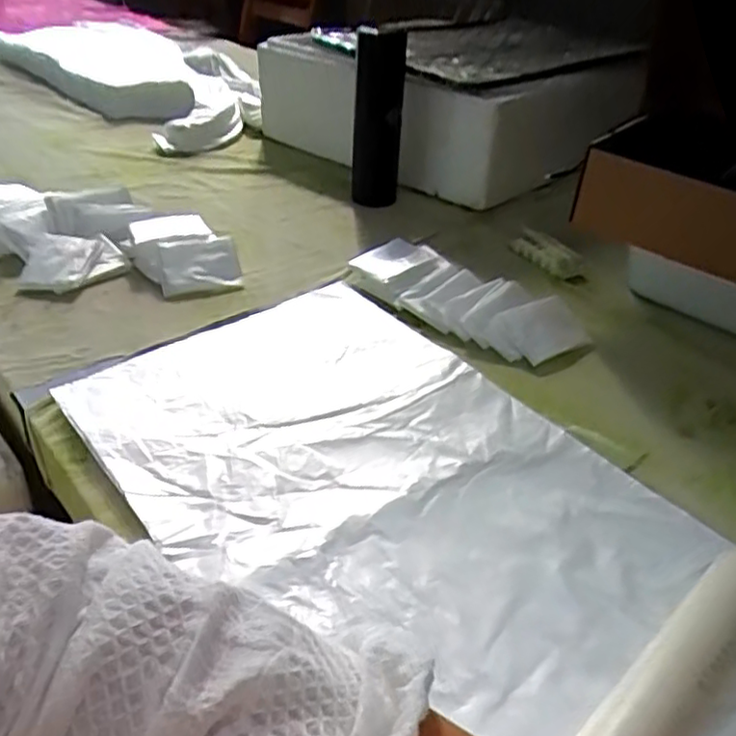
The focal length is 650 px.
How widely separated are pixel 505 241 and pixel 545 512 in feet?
1.614

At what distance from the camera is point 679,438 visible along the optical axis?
1.847 feet

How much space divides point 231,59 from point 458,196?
524mm

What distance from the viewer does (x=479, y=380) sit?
58.8 cm

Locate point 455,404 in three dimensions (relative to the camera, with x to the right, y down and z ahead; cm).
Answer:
(7.6, 3.1, 56.5)

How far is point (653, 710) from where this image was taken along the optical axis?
32.9cm

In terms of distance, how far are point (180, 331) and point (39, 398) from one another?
0.457 feet

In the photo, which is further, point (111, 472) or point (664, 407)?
point (664, 407)

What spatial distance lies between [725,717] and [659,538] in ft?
0.416

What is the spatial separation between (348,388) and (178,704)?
0.375m

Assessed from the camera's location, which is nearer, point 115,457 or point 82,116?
point 115,457

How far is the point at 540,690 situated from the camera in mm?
371

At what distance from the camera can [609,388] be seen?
608 mm

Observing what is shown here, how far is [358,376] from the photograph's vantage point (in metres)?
0.583

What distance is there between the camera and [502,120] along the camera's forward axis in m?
0.866

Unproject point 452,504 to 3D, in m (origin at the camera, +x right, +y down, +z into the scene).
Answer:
(0.062, 0.101, 0.480)

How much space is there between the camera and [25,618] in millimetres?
209

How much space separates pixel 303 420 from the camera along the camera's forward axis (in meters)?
0.536

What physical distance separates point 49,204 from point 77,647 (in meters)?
0.648

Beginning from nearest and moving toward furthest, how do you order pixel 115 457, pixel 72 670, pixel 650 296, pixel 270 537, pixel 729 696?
pixel 72 670, pixel 729 696, pixel 270 537, pixel 115 457, pixel 650 296

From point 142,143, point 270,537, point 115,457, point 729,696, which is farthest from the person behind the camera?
point 142,143

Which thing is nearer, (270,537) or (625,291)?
(270,537)

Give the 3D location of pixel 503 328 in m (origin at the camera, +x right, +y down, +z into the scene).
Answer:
(0.134, -0.039, 0.643)
